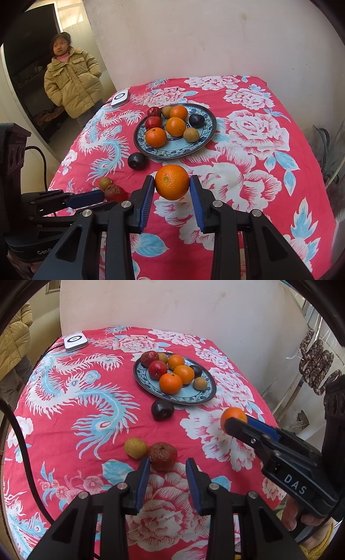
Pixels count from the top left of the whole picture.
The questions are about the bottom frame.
The wrinkled red fruit at (162,455) from the small yellow-brown fruit at (135,447), distance? -> They're about 28 mm apart.
Which is the closer of the two, the wrinkled red fruit at (162,455) or the spot at (132,362)? -> The wrinkled red fruit at (162,455) is in front.
What is the true 3D distance from the spot at (221,423) to the spot at (132,362)? -> Around 195 mm, point to point.
The small yellow-brown fruit at (135,447) — depth? -> Estimated at 125 mm.
closer to camera: the spot at (221,423) or the spot at (140,375)? -> The spot at (221,423).
Depth estimate for the spot at (132,501), please. -> The depth is 69 mm.
Is the separation between the spot at (168,399) and the camera under 400 mm? -> yes
